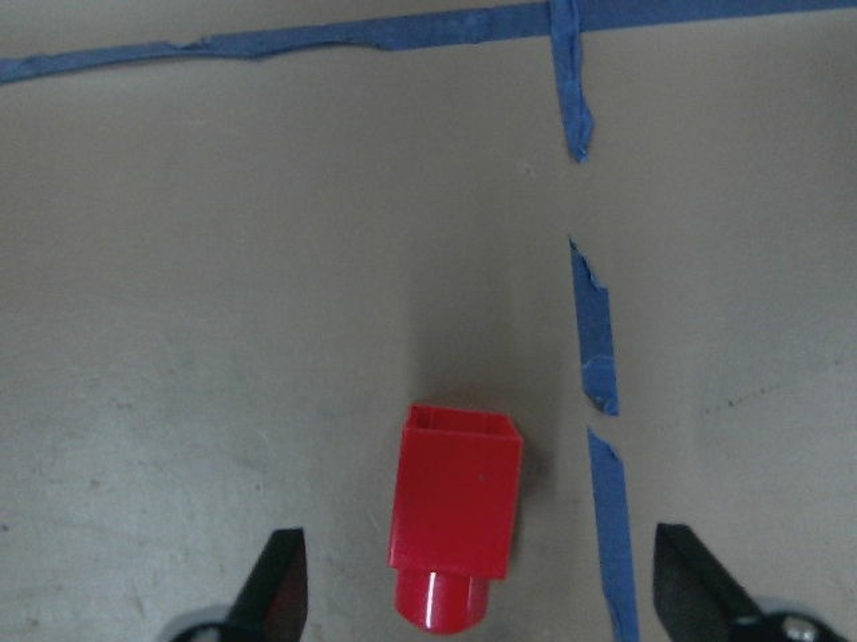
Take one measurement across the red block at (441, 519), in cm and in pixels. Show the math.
Actual size ≈ 3.0 cm
Edge pixels: (394, 514), (512, 528)
Size in pixels = √((512 − 394)² + (528 − 514)²) = 119 px
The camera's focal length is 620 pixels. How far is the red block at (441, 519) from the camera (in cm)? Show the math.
Distance from the camera = focal length × actual size / size in pixels = 620 × 3.0 / 119 = 15.6 cm
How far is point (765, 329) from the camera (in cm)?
18.8
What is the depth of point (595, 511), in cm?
19.1
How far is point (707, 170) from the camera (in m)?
0.19
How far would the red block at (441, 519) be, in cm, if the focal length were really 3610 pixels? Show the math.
Distance from the camera = focal length × actual size / size in pixels = 3610 × 3.0 / 119 = 91.0 cm
